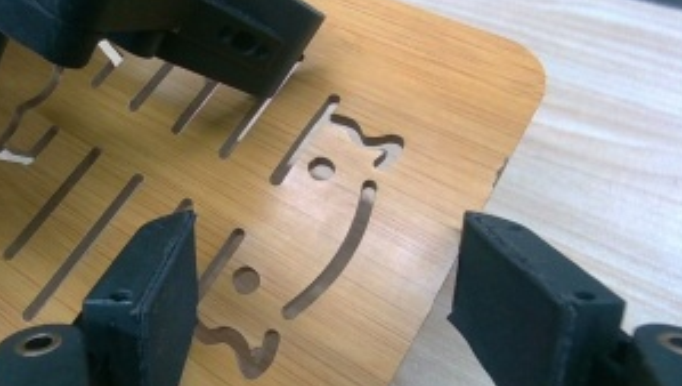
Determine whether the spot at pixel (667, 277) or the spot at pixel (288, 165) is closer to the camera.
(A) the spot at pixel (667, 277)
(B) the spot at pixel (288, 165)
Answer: B
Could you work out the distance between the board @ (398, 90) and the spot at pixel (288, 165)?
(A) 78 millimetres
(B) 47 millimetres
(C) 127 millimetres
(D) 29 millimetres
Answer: D
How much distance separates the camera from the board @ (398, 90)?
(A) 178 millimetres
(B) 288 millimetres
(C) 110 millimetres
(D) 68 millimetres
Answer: C
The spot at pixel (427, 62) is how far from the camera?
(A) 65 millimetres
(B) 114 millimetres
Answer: B
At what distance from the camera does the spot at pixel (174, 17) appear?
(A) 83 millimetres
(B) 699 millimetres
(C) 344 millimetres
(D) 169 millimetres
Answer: A
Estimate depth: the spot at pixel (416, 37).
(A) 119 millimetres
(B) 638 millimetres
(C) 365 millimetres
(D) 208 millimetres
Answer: A
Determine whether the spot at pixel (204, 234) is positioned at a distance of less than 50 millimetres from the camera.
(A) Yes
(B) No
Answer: B
